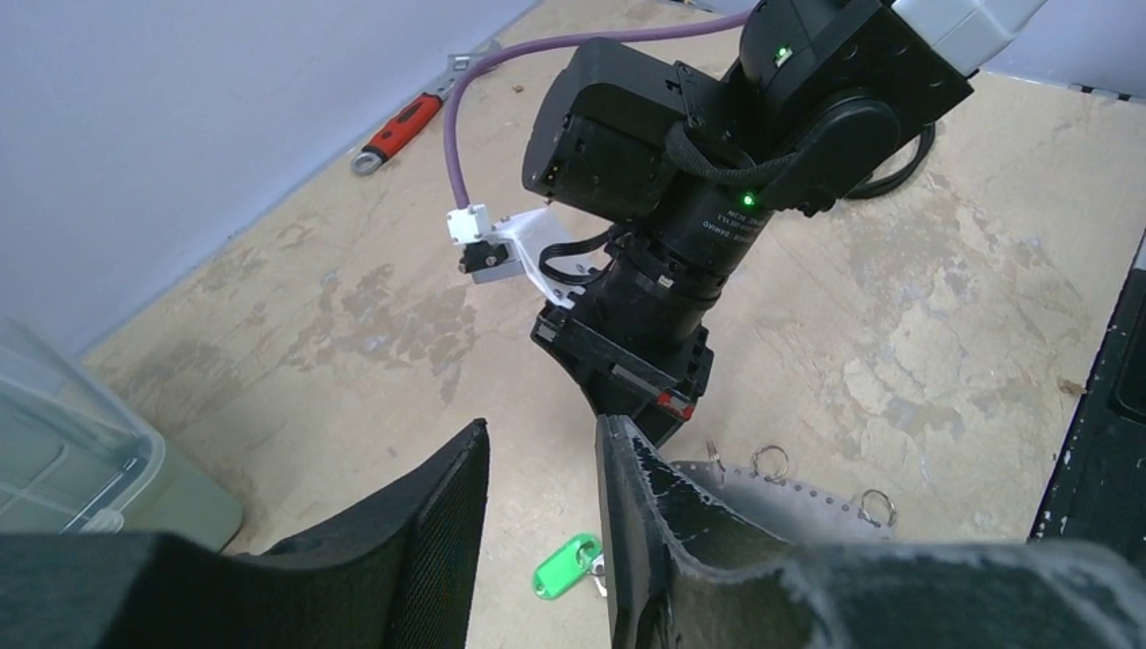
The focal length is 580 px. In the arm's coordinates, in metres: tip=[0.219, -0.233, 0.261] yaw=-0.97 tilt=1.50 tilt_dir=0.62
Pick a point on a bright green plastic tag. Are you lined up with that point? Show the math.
Bright green plastic tag: pixel (566, 567)
Where the gripper would land if lowered vertically: (638, 622)
Gap right in the picture: about -0.043 m
Gap up in the picture: about 0.032 m
Picture right, in the arm's axes = (cos(yaw), sin(yaw)) = (cos(-0.97), sin(-0.97)) = (0.565, -0.825)
Picture up, in the arm's axes = (-sin(yaw), cos(yaw)) = (0.825, 0.565)
Move = gap right * picture right + gap up * picture up = -0.043 * (0.565, -0.825) + 0.032 * (0.825, 0.565) = (0.002, 0.054) m
Goal = tip + move = (0.219, -0.233) + (0.002, 0.054) = (0.221, -0.179) m
Length of the move = sqrt(0.002^2 + 0.054^2) = 0.054 m
Lined up (within 0.02 m)? 0.054 >= 0.02, so no
